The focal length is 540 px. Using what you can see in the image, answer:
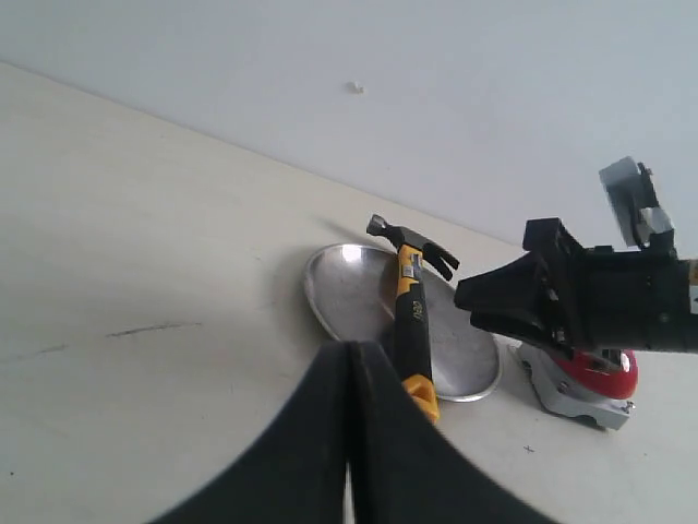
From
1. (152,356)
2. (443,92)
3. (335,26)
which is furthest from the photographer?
(443,92)

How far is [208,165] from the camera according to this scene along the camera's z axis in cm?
59.6

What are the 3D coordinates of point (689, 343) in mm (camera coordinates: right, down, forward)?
(178, 55, 282)

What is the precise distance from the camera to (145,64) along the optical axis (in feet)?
1.989

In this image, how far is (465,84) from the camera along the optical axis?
2.145 ft

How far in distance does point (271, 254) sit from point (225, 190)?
0.353ft

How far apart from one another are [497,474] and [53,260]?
0.352 m

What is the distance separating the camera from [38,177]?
450mm

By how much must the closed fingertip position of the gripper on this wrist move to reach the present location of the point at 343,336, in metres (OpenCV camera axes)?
(-0.005, 0.049, 0.319)

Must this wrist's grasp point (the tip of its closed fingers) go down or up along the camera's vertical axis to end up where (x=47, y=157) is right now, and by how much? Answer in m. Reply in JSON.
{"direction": "up", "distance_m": 0.102}

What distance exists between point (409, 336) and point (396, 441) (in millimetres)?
342

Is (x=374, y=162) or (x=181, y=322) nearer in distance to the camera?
(x=181, y=322)

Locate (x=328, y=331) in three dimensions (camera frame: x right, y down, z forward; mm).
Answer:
(-14, 73, 420)

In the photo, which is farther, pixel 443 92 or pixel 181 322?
pixel 443 92

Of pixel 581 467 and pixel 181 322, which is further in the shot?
pixel 581 467

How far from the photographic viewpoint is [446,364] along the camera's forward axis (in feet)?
1.544

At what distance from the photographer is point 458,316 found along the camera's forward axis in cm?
53.3

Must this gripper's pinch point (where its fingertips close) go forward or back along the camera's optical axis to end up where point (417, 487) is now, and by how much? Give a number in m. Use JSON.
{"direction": "back", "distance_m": 0.054}

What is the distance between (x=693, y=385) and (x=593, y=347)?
1.517ft

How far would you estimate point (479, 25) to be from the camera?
61.5 centimetres

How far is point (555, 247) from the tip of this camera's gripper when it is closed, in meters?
0.226

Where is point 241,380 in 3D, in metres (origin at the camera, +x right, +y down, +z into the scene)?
(-0.071, 0.096, 0.363)

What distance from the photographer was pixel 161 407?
0.320m

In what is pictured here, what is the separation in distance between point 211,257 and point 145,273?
6.4 cm

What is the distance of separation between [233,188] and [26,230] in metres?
0.220

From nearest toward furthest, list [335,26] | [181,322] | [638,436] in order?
1. [181,322]
2. [638,436]
3. [335,26]

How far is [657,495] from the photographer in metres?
0.456
